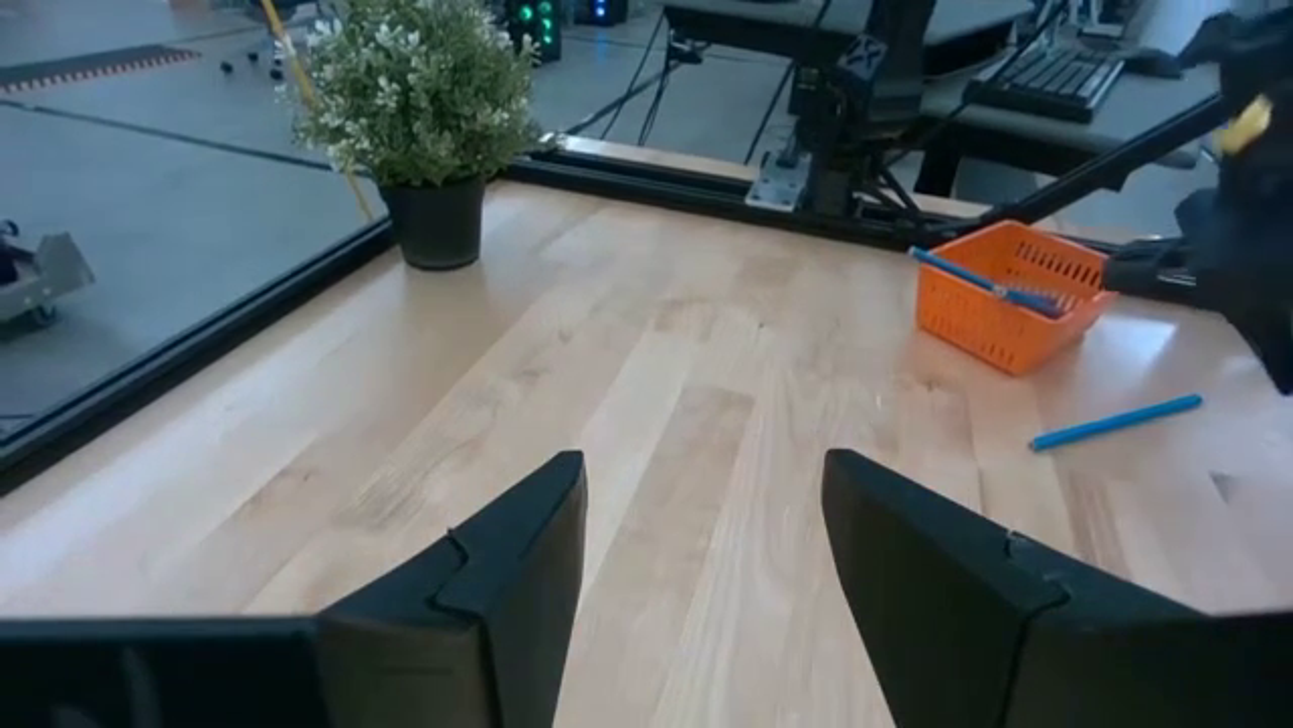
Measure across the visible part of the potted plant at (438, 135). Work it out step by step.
True span ≈ 16.3 cm
Opposite edges: (300, 135), (534, 135)
Span in the image = 534 - 300 = 234 px
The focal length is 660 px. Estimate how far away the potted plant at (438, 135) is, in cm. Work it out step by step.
Distance from the camera = focal length * true span / span in the image = 660 * 16.3 / 234 = 46.0 cm
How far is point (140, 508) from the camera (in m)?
0.330
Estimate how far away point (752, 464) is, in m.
0.387
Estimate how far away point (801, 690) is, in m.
0.275
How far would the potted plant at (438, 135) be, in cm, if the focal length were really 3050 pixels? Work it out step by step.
Distance from the camera = focal length * true span / span in the image = 3050 * 16.3 / 234 = 212.5 cm
